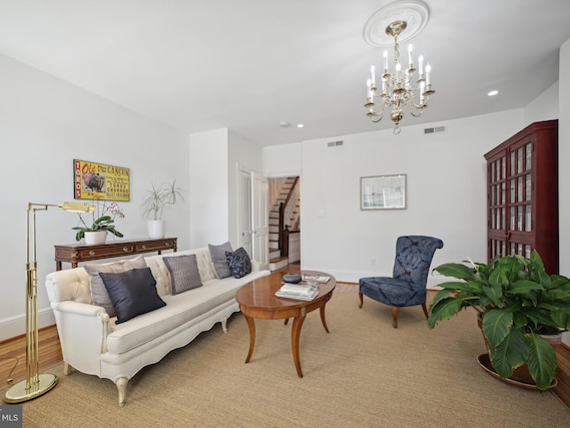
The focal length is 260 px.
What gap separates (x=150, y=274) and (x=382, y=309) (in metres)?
2.80

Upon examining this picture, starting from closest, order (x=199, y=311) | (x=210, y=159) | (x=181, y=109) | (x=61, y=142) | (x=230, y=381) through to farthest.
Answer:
(x=230, y=381) < (x=199, y=311) < (x=61, y=142) < (x=181, y=109) < (x=210, y=159)

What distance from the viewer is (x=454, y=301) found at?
1988 mm

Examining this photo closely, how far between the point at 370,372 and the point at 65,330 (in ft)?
7.56

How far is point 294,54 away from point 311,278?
7.43 ft

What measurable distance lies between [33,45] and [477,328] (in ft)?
17.0

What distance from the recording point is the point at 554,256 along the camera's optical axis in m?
2.75

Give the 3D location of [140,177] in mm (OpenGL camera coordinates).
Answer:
(-2203, 549, -3891)

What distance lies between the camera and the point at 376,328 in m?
2.87

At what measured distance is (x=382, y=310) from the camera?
341cm

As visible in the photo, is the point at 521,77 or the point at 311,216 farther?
the point at 311,216

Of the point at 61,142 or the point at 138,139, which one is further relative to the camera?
the point at 138,139

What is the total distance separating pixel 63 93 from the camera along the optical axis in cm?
295

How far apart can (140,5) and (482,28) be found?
2.76 m

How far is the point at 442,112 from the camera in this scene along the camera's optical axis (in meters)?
4.12

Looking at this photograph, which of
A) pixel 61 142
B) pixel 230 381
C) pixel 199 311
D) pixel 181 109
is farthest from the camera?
pixel 181 109

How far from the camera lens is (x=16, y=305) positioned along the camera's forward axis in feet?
8.47

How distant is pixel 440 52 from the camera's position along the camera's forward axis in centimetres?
261

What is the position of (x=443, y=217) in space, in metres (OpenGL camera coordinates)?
(2.62, -0.05, -4.50)

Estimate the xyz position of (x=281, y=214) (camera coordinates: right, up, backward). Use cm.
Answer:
(-10, 0, -718)

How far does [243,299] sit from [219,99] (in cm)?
265

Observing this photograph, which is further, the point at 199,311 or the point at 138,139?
the point at 138,139

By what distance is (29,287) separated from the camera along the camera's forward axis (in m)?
1.76
